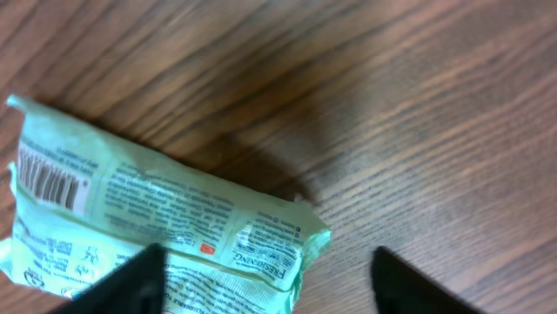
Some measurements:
### In the camera's view, shifting the gripper which way, left or right, would narrow the sideways gap to the barcode?
left

### Judged from the camera's view, is the sentence 'the barcode is not on the gripper's right' false or true?
true

### Would a gripper starting at the left edge of the image have less or more risk of hitting the green packet @ x=109, y=199 than one at the right edge?
more

